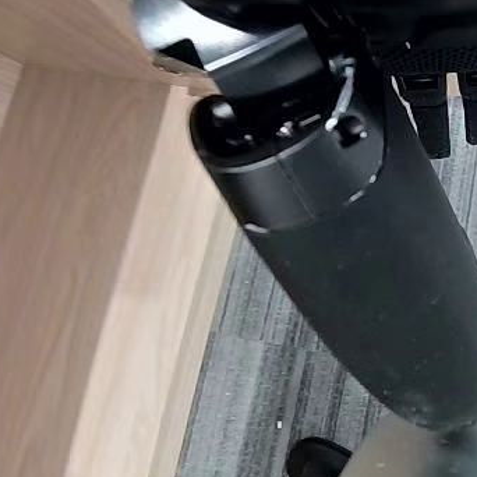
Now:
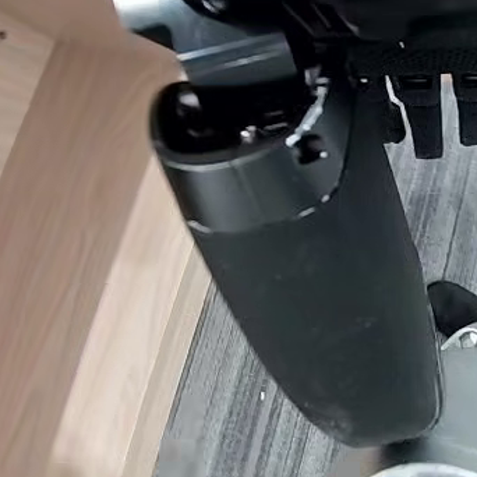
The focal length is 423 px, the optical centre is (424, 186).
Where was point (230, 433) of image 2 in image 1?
[248, 465]
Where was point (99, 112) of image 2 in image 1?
[86, 140]
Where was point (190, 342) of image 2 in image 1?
[196, 376]
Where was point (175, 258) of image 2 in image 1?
[178, 290]
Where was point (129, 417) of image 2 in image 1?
[139, 461]
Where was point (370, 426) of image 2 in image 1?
on the gripper
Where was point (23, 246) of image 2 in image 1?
[8, 286]
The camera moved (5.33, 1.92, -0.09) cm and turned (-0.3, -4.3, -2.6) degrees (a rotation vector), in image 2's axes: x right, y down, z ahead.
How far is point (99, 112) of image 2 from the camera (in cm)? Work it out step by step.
Match in image 1: (86, 140)
Lens distortion: small
With the camera's turn undone = (86, 140) rotated by (0.3, 4.3, 2.6) degrees = (137, 127)
Disparity in x = 137 − 99 = 38 px
Pixels from centre = 137 − 424 = -287 px
Depth = (focal length × move right − pixels from centre × move ahead) ÷ disparity = (423 × 5.33 − (-287) × (-0.09)) ÷ 38 = (2254.59 − 25.83) ÷ 38 = 2228.76 ÷ 38 = 58.7 cm
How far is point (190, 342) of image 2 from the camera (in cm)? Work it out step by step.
Match in image 1: (196, 376)
Lens distortion: small
With the camera's turn undone = (196, 376) rotated by (0.3, 4.3, 2.6) degrees = (228, 357)
Disparity in x = 228 − 190 = 38 px
Pixels from centre = 228 − 424 = -196 px
Depth = (focal length × move right − pixels from centre × move ahead) ÷ disparity = (423 × 5.33 − (-196) × (-0.09)) ÷ 38 = (2254.59 − 17.64) ÷ 38 = 2236.95 ÷ 38 = 58.9 cm
